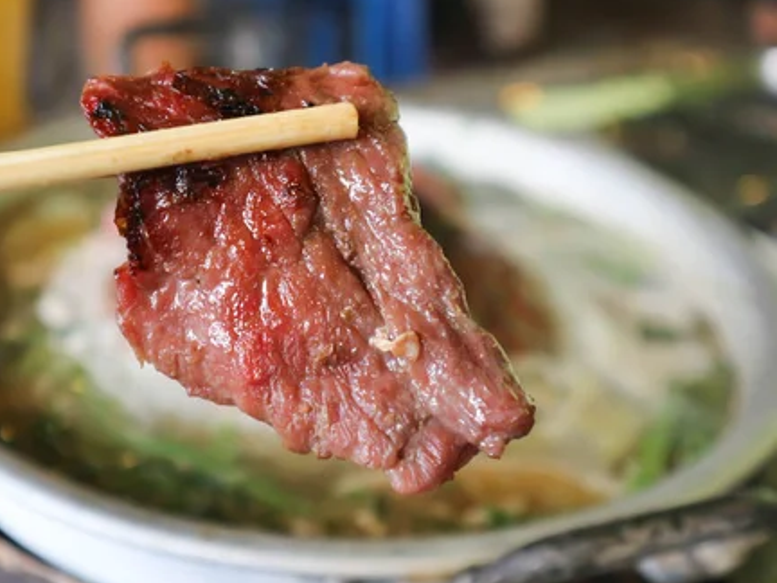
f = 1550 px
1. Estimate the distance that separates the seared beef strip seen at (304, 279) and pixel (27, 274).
156 mm.
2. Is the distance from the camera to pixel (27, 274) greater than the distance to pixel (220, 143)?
Yes.
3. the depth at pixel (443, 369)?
282 mm.
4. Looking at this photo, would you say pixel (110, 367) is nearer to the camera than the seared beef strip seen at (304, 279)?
No.
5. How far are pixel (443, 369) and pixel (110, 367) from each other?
125 mm.
